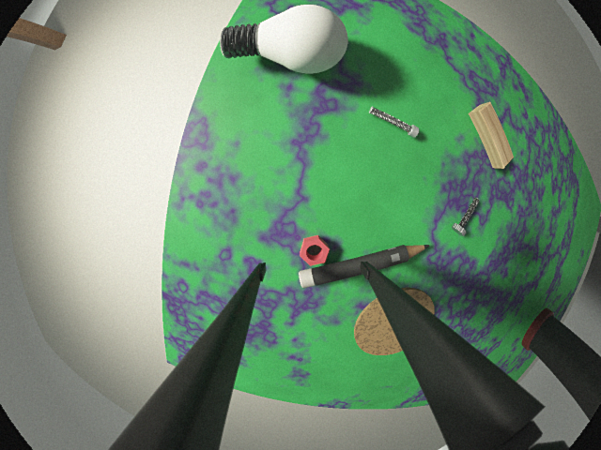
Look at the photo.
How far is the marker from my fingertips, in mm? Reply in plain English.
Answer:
From the end effector fingertips to the marker it is 40 mm.
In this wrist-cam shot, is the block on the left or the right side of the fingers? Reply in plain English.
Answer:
The lateral correction needed for the block is to the right.
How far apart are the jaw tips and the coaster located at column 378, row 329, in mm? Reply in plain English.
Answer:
Distance from the claw tips to the coaster is estimated at 113 mm.
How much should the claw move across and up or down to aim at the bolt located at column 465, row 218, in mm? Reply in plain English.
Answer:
Before approaching the bolt located at column 465, row 218, the arm must first move 135 mm right and 27 mm up.
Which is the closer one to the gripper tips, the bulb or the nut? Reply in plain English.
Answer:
The jaws are nearer to one of the bulb and the nut, namely the nut.
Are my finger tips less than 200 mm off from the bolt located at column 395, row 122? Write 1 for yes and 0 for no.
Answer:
1
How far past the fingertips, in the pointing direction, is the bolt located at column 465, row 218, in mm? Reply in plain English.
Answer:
In the pointing direction, the distance still to close between the jaws and the bolt located at column 465, row 218 is 22 mm.
